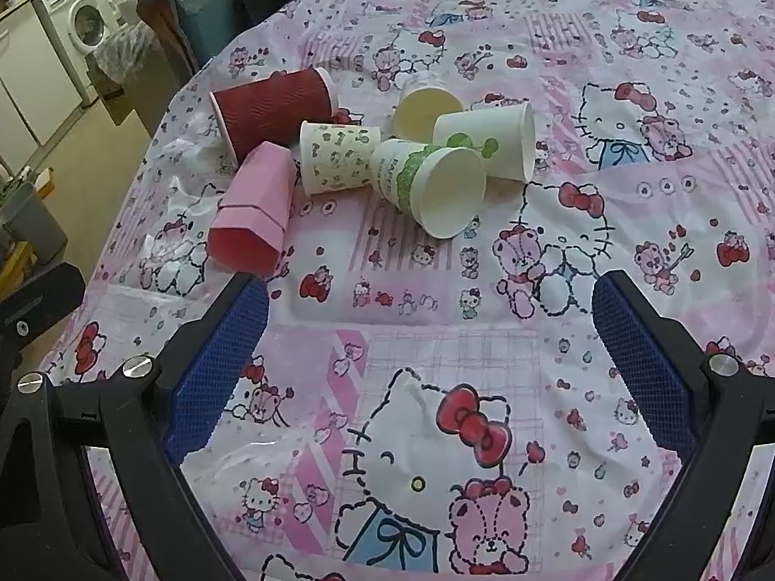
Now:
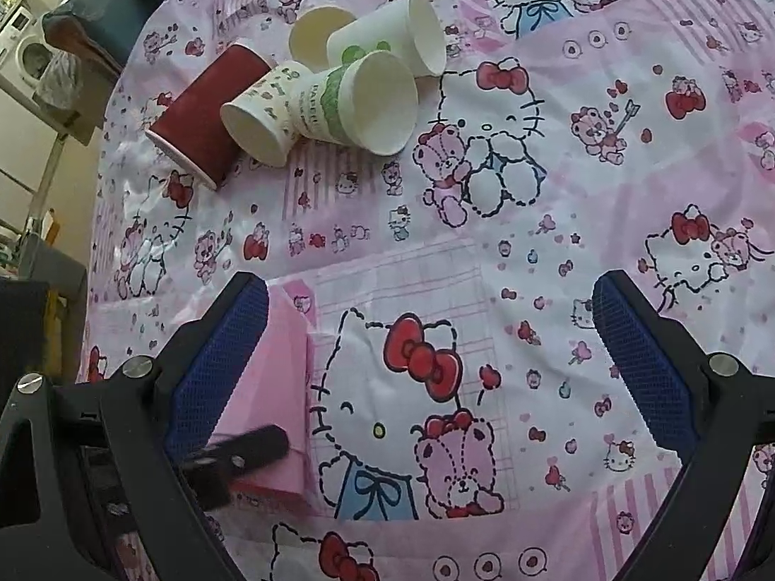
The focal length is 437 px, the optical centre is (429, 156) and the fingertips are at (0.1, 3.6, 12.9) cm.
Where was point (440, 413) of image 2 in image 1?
[482, 477]
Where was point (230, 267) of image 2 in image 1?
[280, 297]
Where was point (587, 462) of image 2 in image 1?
[610, 536]
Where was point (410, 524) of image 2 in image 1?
[428, 576]
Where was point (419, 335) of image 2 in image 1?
[474, 405]
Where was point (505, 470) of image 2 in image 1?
[535, 536]
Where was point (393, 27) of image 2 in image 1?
[503, 129]
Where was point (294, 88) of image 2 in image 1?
[375, 153]
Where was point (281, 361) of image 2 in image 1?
[319, 400]
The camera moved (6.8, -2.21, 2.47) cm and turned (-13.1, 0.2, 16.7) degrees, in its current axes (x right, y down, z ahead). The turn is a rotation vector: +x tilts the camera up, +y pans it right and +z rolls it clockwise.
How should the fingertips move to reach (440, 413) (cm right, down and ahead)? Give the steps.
Match in image 1: (482, 477)
Lens distortion: too large to triangulate
Estimated depth ≈ 20.8 cm
Right of the camera ≈ 0.6 cm
Down from the camera ≈ 14.0 cm
Offset = (right, down, depth) - fingertips = (0.6, 14.0, 20.8) - (0.1, 3.6, 12.9) = (0.5, 10.4, 7.9) cm
Between the fingers? no
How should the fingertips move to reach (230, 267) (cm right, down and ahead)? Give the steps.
Match in image 1: (280, 297)
Lens distortion: too large to triangulate
Estimated depth ≈ 32.2 cm
Right of the camera ≈ -16.3 cm
Down from the camera ≈ 9.1 cm
Offset = (right, down, depth) - fingertips = (-16.3, 9.1, 32.2) - (0.1, 3.6, 12.9) = (-16.4, 5.5, 19.3) cm
Between the fingers? no
